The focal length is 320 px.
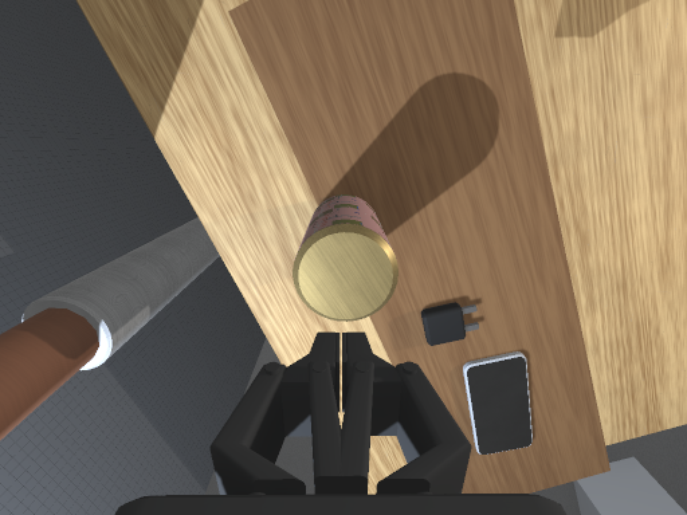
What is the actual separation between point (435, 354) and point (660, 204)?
0.262 m

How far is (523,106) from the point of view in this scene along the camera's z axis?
0.273 metres

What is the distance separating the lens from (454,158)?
287 mm

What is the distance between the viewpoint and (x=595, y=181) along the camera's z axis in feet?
0.967

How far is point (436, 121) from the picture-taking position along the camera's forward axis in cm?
27.6

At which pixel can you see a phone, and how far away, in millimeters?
[499, 403], 373 millimeters

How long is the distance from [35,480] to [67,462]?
3.7 centimetres

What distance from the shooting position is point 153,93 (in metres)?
0.268

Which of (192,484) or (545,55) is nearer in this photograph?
(545,55)

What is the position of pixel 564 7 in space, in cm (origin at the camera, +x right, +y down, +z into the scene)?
(17.4, -19.7, 24.9)

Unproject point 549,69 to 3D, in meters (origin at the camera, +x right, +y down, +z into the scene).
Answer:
(0.171, -0.157, 0.263)

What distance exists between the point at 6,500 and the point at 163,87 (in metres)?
0.462

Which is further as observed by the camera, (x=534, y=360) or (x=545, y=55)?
(x=534, y=360)

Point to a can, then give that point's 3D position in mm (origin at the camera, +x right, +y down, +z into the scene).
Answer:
[345, 262], at (1, 3, 190)

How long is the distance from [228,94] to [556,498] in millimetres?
2500

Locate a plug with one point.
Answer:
[447, 323]

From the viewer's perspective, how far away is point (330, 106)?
272 millimetres

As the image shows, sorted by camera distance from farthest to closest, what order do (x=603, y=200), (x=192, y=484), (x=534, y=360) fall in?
(x=192, y=484) → (x=534, y=360) → (x=603, y=200)

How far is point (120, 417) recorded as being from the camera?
492 mm

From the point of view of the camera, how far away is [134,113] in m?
0.818
